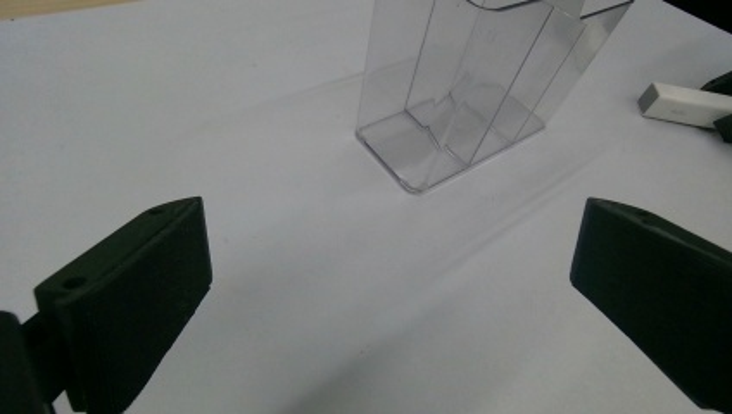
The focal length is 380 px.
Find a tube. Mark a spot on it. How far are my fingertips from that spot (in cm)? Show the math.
Where the fingertips would meet: pixel (399, 213), depth ≈ 11.2 cm
Tube: pixel (682, 100), depth ≈ 27.1 cm
Forward = object depth - fingertip depth = 27.1 - 11.2 = 15.9 cm
Right of the fingertips ≈ 22.1 cm
Down from the fingertips ≈ -8.0 cm
Distance = √(forward² + right² + down²) = √(15.9² + 22.1² + (-8.0)²) = 28.4 cm
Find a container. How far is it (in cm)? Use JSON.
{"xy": [475, 87], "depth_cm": 15.7}
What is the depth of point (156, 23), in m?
0.269
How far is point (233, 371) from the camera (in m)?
0.141
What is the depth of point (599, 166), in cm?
24.6
